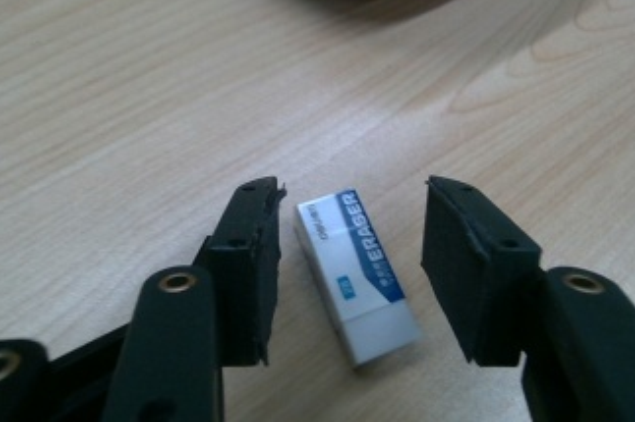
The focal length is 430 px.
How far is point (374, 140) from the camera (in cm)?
14.1
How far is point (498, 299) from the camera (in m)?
0.071
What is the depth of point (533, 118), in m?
0.149
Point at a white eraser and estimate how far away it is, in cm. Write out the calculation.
Position in the image: (370, 313)
Opposite edges: (320, 197), (387, 352)
Size in pixels = √((387 - 320)² + (352 - 197)²) = 169 px
Real size ≈ 4.2 cm
Distance = focal length × real size / size in pixels = 430 × 4.2 / 169 = 10.7 cm
